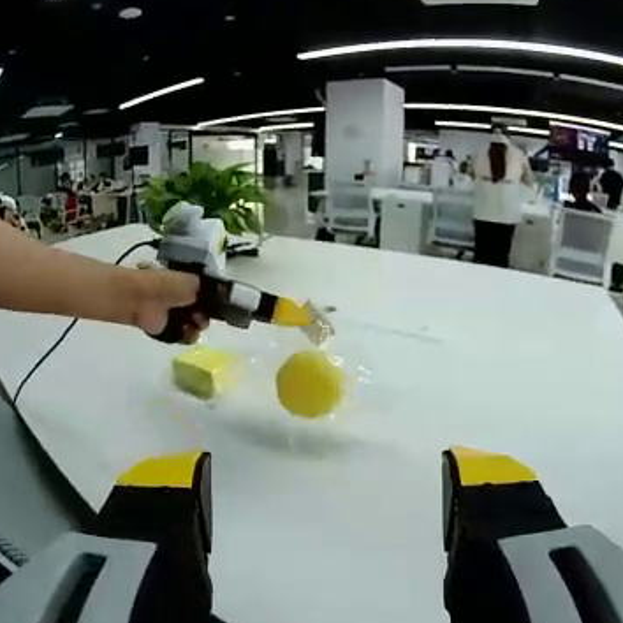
If paper is unrolled rightward across the image from beyond both, which of the round yellow block at pixel x=308, y=381 or the yellow silicone block at pixel x=206, y=372 vanishes under it second? -> The round yellow block.
Consider two claims. First: the round yellow block at pixel x=308, y=381 is farther from the lens than the potted plant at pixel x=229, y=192. Second: the potted plant is farther from the lens than the round yellow block at pixel x=308, y=381. Which one is correct, the second claim or the first claim? -> The second claim.
Suppose the image were accidentally flipped horizontally. Would the round yellow block at pixel x=308, y=381 then show up to the right or left of the yellow silicone block at pixel x=206, y=372? -> Left.
